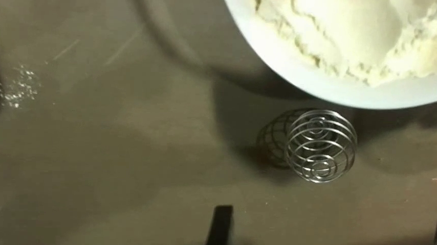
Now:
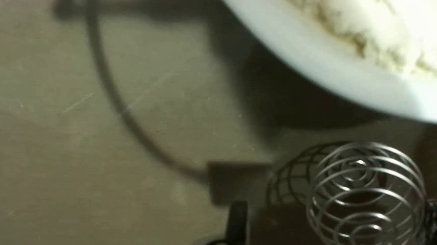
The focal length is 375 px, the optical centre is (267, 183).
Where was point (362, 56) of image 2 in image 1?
[318, 66]
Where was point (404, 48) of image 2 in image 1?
[339, 65]
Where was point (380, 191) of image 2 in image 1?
[331, 142]
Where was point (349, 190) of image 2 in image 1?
[312, 140]
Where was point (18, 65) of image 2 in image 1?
[87, 46]
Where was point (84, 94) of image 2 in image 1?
[133, 69]
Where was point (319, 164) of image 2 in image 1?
[292, 123]
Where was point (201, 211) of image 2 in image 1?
[209, 152]
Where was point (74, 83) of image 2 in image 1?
[126, 61]
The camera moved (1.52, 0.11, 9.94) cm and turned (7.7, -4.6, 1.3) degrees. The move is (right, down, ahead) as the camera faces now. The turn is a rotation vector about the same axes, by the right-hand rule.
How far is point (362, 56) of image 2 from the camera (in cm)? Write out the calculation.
Match in image 1: (318, 66)
Lens distortion: small
Corrected for the turn = (318, 66) rotated by (-7.7, 4.6, -1.3) degrees = (345, 117)
Shift in y = 117 − 56 = 61 px
Pixels from centre = 117 − 183 = -66 px
Depth = (focal length × move down − pixels from centre × move ahead) / shift = (375 × 0.11 − (-66) × 9.94) / 61 = (41.25 − (-656.04)) / 61 = 697.29 / 61 = 11.4 cm
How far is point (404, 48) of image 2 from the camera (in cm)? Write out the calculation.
Match in image 1: (339, 65)
Lens distortion: small
Corrected for the turn = (339, 65) rotated by (-7.7, 4.6, -1.3) degrees = (366, 115)
Shift in y = 115 − 48 = 67 px
Pixels from centre = 115 − 183 = -68 px
Depth = (focal length × move down − pixels from centre × move ahead) / shift = (375 × 0.11 − (-68) × 9.94) / 67 = (41.25 − (-675.92)) / 67 = 717.17 / 67 = 10.7 cm
